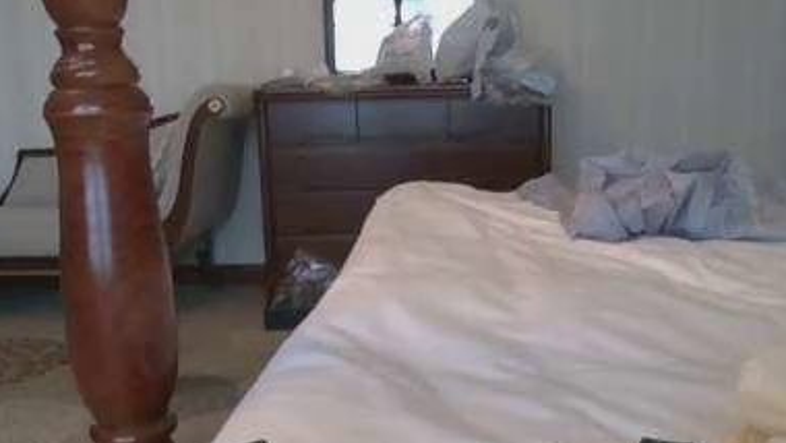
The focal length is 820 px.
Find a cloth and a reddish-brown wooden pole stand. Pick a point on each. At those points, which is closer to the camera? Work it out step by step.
Cloth: at (706, 195), depth ≈ 119.9 cm
Reddish-brown wooden pole stand: at (116, 288), depth ≈ 70.2 cm
Comparison: 70.2 < 119.9
Answer: reddish-brown wooden pole stand
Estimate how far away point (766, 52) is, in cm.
359.8
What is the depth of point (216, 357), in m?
2.725
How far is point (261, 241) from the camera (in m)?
3.792
